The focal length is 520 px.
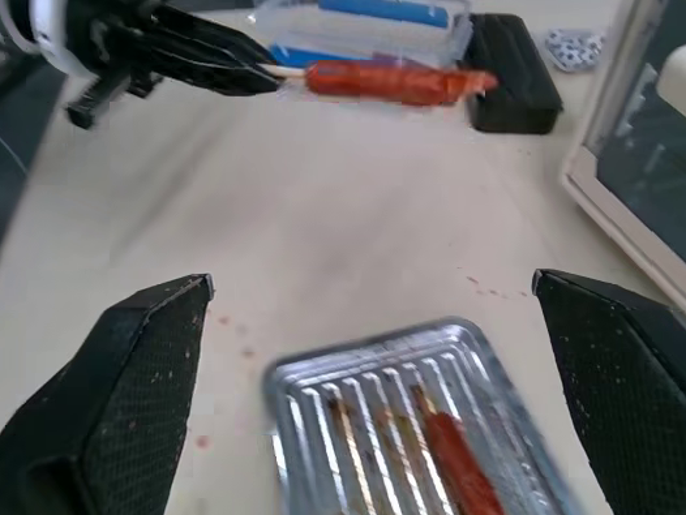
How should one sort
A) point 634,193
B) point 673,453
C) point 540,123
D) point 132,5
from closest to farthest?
1. point 673,453
2. point 132,5
3. point 634,193
4. point 540,123

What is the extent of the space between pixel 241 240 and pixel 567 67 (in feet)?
1.347

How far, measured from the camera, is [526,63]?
0.516 metres

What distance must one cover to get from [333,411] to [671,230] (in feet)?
0.772

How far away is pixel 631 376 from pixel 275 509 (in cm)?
22.9

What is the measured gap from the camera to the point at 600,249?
383 millimetres

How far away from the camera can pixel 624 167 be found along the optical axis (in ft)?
1.123

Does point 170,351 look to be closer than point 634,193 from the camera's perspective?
Yes

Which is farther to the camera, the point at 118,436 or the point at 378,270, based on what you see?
the point at 378,270

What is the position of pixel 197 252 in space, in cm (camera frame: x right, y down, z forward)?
(-10.8, -0.4, 38.2)

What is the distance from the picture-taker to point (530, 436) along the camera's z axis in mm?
279

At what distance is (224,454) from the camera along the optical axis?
278mm

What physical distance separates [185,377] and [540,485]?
235 mm

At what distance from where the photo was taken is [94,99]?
245 millimetres

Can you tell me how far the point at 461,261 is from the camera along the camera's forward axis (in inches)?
14.88

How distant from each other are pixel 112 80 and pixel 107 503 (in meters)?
0.243

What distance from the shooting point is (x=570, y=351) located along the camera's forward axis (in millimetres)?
89

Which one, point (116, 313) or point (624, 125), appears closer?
point (116, 313)

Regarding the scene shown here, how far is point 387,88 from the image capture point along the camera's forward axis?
0.810ft

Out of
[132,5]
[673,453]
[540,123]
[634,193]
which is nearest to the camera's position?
[673,453]

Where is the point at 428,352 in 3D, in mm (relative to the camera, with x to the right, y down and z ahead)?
(52, 58, 317)

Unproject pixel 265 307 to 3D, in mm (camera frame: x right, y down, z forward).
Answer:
(-52, 33, 347)
